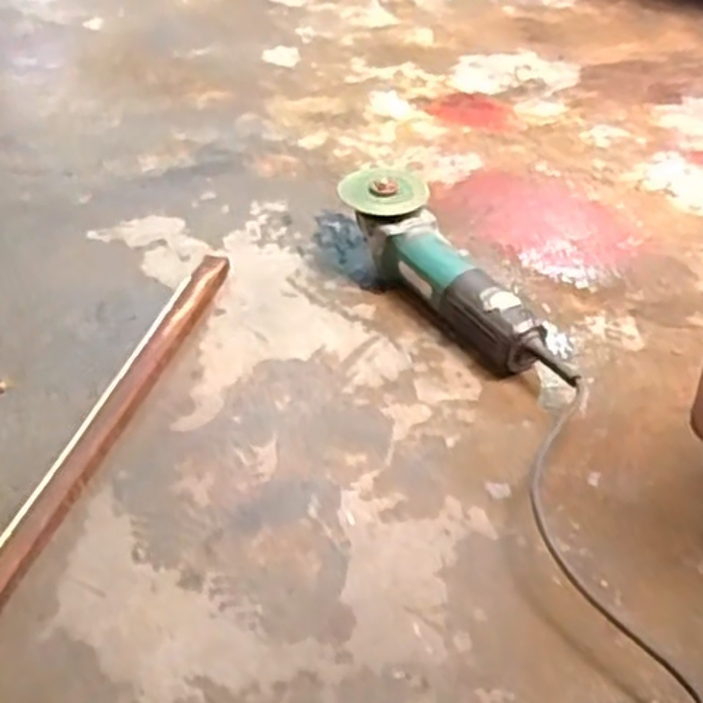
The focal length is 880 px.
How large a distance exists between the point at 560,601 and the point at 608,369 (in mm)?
259

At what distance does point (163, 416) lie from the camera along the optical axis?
76.4 centimetres

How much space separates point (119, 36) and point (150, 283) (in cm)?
69.3

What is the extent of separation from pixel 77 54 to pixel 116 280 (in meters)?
0.62

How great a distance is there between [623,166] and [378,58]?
45.0cm

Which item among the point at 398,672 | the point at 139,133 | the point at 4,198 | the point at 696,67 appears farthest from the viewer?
the point at 696,67

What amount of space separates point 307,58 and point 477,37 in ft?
0.94

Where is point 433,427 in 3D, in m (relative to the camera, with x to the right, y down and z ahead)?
(0.069, 0.065, 0.745)

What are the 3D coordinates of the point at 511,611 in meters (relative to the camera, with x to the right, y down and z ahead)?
(0.110, 0.180, 0.608)

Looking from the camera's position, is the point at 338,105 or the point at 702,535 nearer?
the point at 702,535

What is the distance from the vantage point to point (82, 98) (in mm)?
1266

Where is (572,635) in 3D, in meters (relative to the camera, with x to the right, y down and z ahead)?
(0.149, 0.192, 0.593)

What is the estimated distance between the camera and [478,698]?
560 mm

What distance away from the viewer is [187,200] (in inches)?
41.06

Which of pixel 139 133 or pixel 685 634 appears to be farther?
pixel 139 133

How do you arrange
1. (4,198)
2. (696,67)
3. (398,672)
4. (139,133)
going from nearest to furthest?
(398,672), (4,198), (139,133), (696,67)

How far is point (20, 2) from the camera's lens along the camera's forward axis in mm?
1533

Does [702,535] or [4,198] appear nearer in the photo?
[702,535]

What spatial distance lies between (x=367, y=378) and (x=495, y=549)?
215 mm

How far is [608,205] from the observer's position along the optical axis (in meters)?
1.02

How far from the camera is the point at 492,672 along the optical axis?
57.4 centimetres

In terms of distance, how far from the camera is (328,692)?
567 mm

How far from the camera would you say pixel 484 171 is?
1.08 meters
